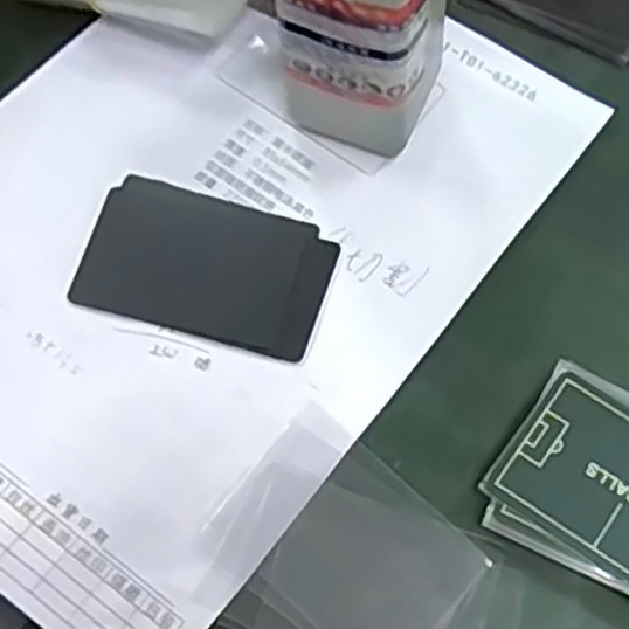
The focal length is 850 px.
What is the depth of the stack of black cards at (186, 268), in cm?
33.8
